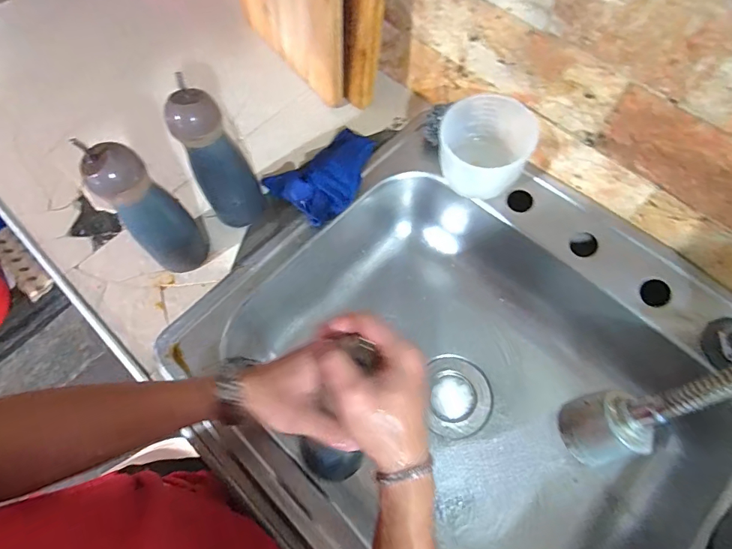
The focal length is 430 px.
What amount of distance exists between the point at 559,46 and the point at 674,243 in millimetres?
287

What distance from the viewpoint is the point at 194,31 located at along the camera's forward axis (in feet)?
2.64

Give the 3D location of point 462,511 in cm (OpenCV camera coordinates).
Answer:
(12.6, 31.0, 56.1)

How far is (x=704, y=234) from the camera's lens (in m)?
0.51

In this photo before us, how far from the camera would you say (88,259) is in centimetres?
59.4

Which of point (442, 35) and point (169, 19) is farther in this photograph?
point (169, 19)

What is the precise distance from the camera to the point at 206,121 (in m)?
0.46

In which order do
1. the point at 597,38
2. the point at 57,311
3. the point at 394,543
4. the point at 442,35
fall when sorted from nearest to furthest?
the point at 394,543 < the point at 597,38 < the point at 442,35 < the point at 57,311

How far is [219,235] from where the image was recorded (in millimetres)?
607

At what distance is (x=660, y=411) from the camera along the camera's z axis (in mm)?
289

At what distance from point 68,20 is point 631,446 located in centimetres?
113.6

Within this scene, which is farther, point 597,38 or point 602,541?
point 602,541

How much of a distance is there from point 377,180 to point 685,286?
423 mm

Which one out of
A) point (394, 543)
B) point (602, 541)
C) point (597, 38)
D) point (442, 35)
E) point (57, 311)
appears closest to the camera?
point (394, 543)

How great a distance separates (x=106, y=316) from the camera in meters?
0.56

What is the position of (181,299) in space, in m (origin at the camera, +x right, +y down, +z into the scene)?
(-0.244, 0.033, 0.567)

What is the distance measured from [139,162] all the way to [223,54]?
1.389 ft

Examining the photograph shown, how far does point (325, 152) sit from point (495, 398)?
44.2 centimetres

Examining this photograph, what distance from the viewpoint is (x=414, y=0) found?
580 mm

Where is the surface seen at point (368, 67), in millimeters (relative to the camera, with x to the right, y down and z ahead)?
(4, -303, 629)

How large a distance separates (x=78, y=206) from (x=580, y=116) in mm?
700

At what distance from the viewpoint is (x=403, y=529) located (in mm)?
298

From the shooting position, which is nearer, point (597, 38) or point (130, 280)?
point (597, 38)
